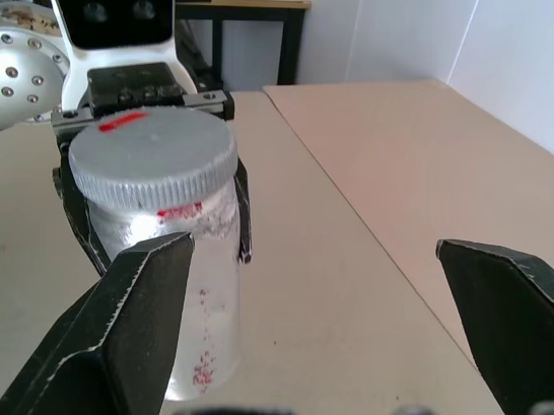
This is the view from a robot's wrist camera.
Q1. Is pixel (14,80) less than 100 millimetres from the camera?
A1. no

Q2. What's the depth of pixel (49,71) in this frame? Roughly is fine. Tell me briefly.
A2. The photo places pixel (49,71) at a depth of 224 millimetres.

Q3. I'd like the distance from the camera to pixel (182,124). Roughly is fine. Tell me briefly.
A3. Along the camera's viewing axis, pixel (182,124) is 138 millimetres out.

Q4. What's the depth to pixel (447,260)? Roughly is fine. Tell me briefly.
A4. Pixel (447,260) lies at roughly 99 millimetres from the camera.

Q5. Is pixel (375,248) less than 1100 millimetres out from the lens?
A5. yes

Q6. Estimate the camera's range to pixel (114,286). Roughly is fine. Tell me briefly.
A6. The z-distance from the camera to pixel (114,286) is 68 millimetres.

